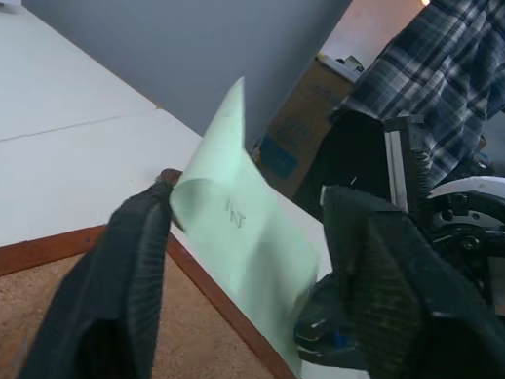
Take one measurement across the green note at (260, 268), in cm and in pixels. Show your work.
Actual size ≈ 7.5 cm
Edges: (203, 137), (302, 365)
Apparent size = √((302 - 203)² + (365 - 137)²) = 249 px
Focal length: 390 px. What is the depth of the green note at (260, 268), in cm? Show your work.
Distance from the camera = focal length · actual size / apparent size = 390 · 7.5 / 249 = 11.7 cm
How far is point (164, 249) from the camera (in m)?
0.088
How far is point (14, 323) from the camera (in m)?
0.185
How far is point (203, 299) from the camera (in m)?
0.272
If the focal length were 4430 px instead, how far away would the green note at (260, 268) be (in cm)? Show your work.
Distance from the camera = focal length · actual size / apparent size = 4430 · 7.5 / 249 = 133.4 cm
